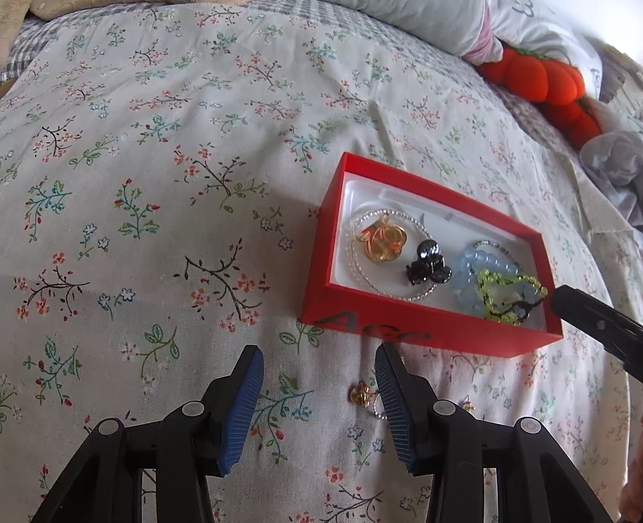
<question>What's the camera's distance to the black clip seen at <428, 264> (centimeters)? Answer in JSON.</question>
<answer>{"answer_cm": 15.7}</answer>
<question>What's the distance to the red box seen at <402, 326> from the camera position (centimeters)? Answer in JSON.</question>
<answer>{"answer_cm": 16.1}</answer>
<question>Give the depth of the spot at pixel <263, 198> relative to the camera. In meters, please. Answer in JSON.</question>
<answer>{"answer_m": 0.202}</answer>
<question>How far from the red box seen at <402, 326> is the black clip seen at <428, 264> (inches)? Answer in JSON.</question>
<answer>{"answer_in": 1.5}</answer>
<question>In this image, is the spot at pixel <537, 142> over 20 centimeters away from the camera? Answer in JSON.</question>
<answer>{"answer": true}</answer>
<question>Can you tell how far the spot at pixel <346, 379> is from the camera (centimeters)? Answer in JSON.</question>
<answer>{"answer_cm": 17.1}</answer>
